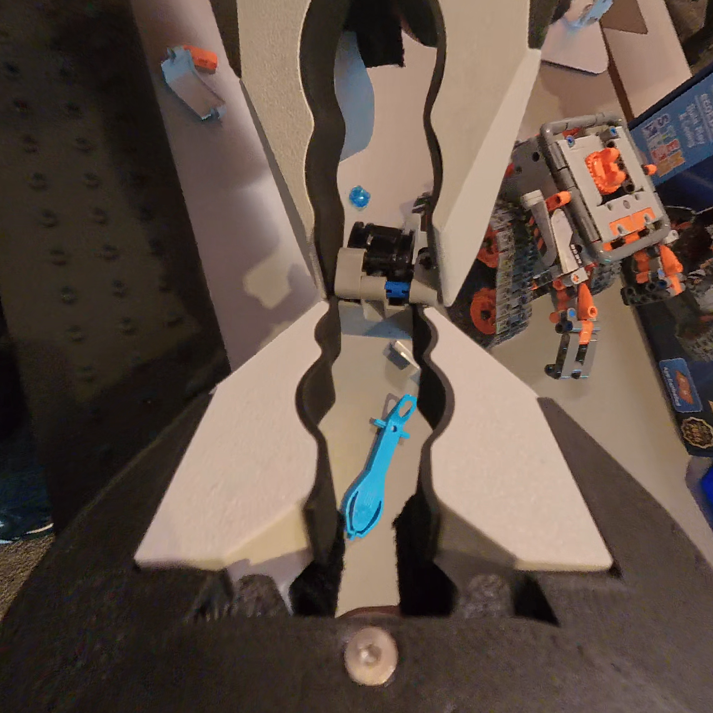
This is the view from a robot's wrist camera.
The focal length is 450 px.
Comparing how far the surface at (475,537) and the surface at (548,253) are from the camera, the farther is the surface at (548,253).
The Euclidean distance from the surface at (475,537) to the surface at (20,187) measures 29 centimeters.
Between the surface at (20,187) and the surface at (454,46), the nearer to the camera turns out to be the surface at (454,46).
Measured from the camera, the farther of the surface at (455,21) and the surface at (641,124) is the surface at (641,124).
